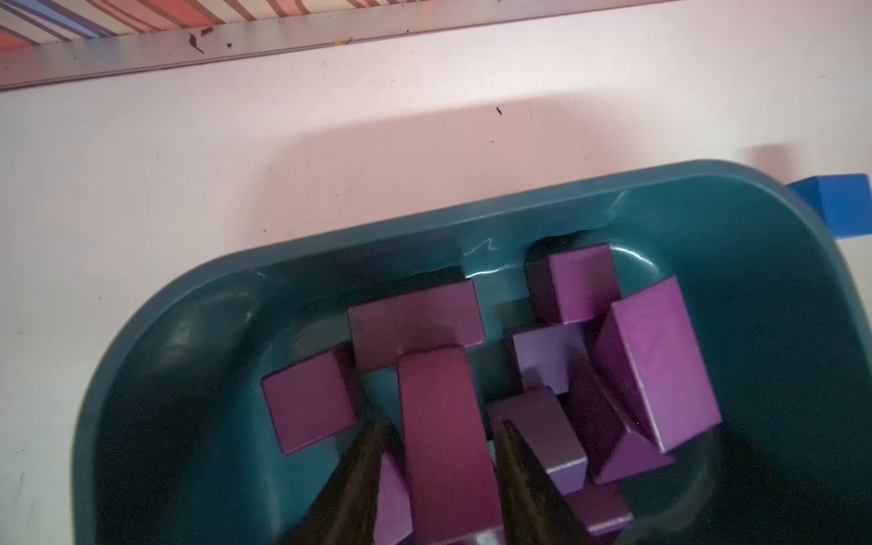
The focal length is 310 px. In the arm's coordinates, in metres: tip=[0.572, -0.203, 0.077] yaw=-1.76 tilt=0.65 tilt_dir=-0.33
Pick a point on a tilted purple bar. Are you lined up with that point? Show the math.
Tilted purple bar: at (439, 377)
Spot straight below the gripper: (432, 423)
Gap right in the image ≈ 0.003 m
Gap up in the image ≈ 0.015 m
Image right, in the arm's axes = (cos(yaw), sin(yaw)) = (cos(-1.76), sin(-1.76)) = (-0.188, -0.982)
Image up, in the arm's axes = (-sin(yaw), cos(yaw)) = (0.982, -0.188)
Move = gap right · image right + gap up · image up = 0.003 · (-0.188, -0.982) + 0.015 · (0.982, -0.188) = (0.014, -0.006) m
Target = tip + move = (0.572, -0.203) + (0.014, -0.006) = (0.586, -0.209) m
Distance to move = √(0.014² + (-0.006)²) = 0.015 m
Lined up (within 0.02 m)? 0.015 < 0.02, so yes
